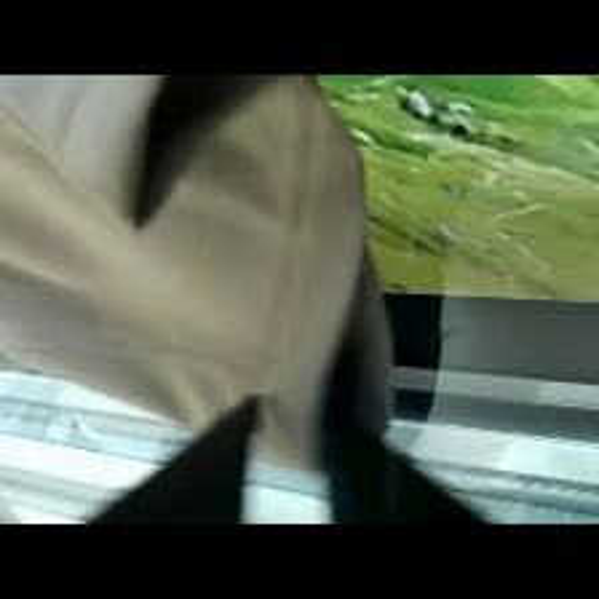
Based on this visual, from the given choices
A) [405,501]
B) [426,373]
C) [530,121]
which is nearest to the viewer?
[405,501]

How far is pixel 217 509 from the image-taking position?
0.381 feet

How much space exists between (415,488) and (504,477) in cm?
18.1

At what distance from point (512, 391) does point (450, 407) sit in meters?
0.03

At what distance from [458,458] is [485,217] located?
121 mm

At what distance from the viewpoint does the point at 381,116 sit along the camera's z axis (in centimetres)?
18.6

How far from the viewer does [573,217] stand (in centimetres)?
18.9

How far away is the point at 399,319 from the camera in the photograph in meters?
0.24

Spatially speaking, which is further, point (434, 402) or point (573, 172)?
point (434, 402)

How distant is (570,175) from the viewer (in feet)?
0.59

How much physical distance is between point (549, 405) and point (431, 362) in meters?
0.05

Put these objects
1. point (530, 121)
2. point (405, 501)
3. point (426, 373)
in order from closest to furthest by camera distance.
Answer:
point (405, 501) → point (530, 121) → point (426, 373)

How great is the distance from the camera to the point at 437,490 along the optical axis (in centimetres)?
11.2

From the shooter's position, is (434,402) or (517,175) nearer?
(517,175)

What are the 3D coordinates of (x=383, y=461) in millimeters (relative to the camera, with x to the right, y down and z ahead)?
(25, 26, 124)

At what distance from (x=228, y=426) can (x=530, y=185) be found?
4.70 inches

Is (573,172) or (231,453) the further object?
(573,172)

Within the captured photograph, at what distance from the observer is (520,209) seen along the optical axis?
0.632 ft

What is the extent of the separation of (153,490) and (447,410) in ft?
0.58

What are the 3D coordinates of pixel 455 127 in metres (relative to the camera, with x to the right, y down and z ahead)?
(0.057, -0.060, 0.180)

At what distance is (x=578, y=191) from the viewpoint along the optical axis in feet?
0.60

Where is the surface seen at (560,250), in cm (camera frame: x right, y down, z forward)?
(9.6, -2.7, 19.8)

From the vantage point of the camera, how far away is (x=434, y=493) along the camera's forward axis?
11.1 cm
